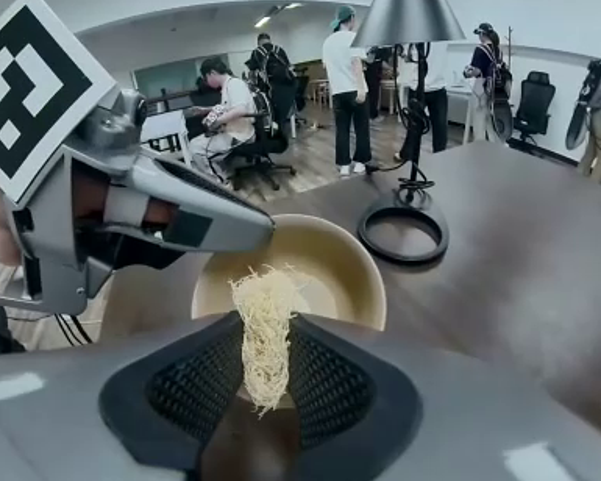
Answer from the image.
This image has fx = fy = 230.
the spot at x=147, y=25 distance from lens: 2.520 m
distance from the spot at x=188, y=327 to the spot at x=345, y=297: 0.108 m
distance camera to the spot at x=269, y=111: 2.008 m
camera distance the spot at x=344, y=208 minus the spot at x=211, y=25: -2.543 m
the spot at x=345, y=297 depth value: 0.164 m
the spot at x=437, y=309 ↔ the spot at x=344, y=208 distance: 0.249 m
